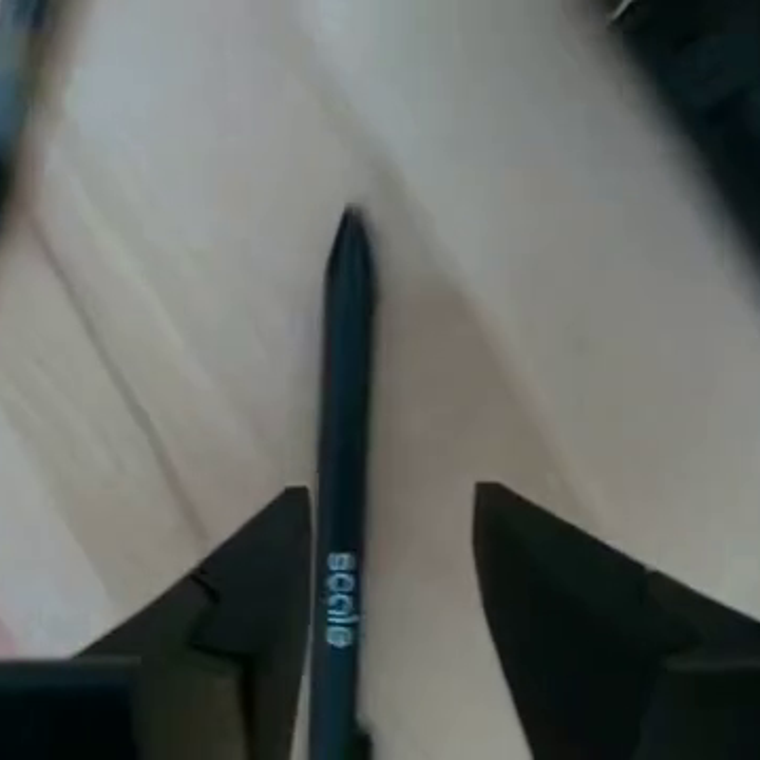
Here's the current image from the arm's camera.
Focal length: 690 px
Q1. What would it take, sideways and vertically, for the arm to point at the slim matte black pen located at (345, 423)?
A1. left 0.6cm, then up 0.7cm

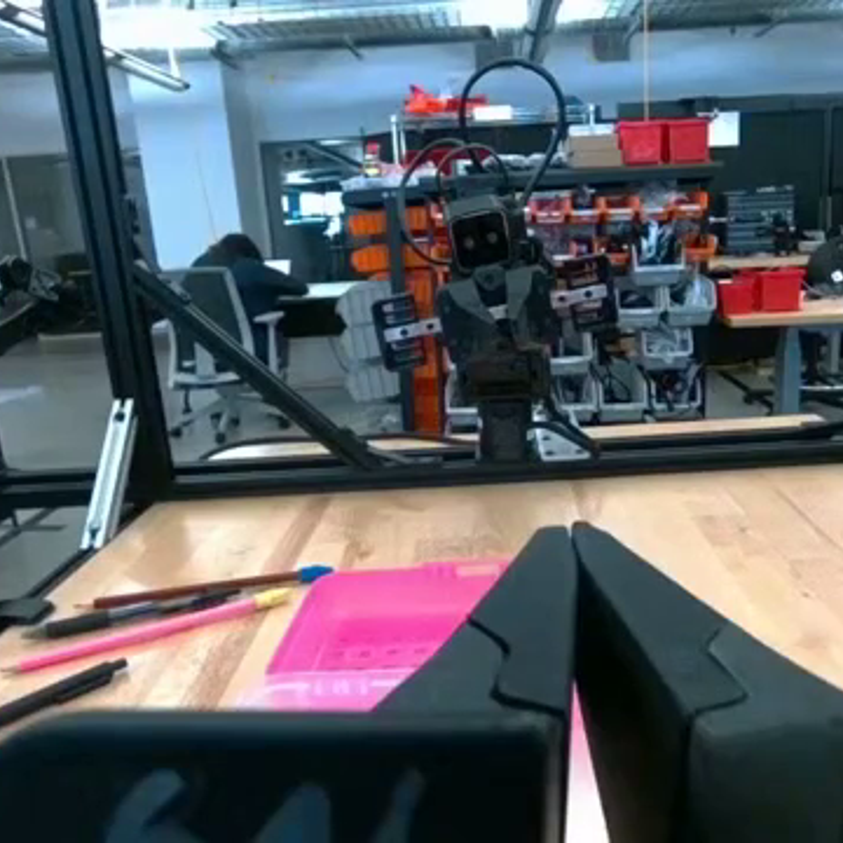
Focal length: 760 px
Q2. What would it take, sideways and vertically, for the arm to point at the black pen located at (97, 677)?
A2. left 24.7cm, then down 24.4cm

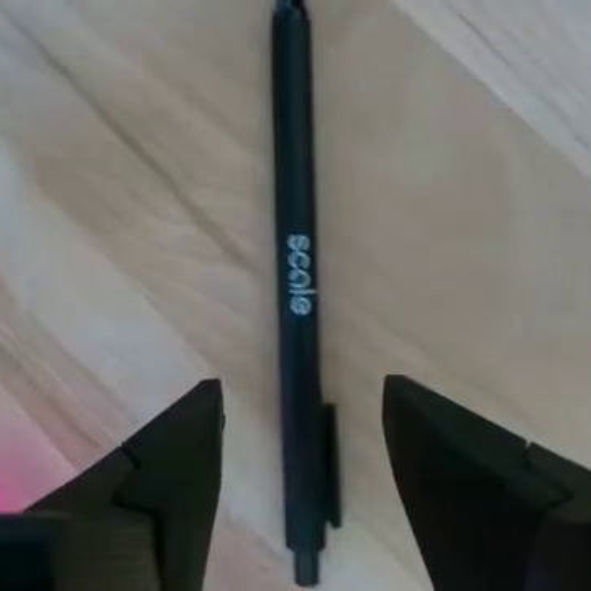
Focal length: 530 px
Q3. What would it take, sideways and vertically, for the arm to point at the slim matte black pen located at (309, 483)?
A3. right 0.3cm, then down 2.6cm

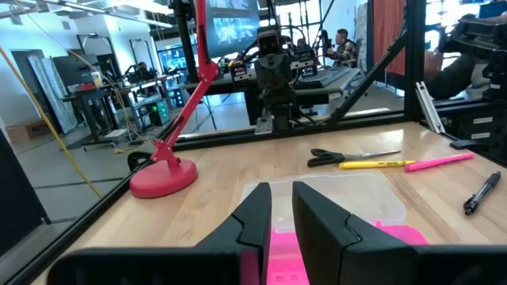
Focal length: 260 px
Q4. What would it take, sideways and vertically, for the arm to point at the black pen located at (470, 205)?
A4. right 28.7cm, then down 14.3cm

